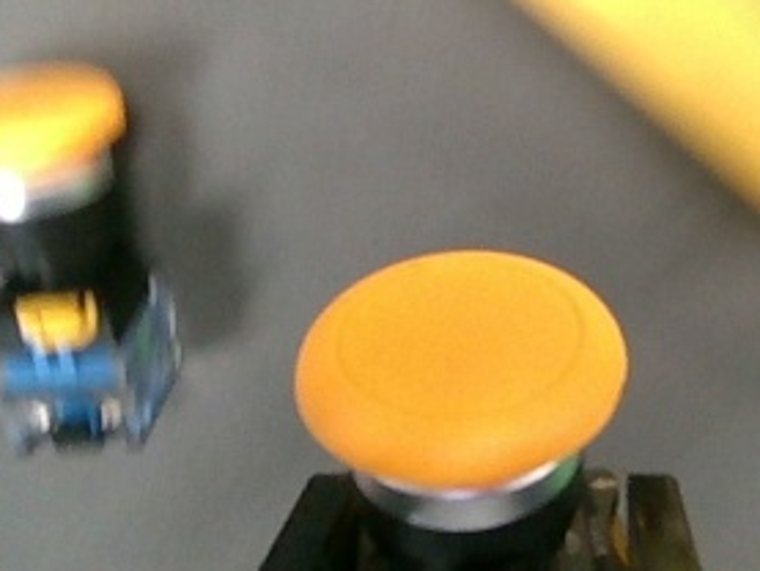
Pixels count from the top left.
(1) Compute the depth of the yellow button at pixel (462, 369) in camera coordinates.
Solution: 13.1 cm.
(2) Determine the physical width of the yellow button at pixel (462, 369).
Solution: 4.1 cm.
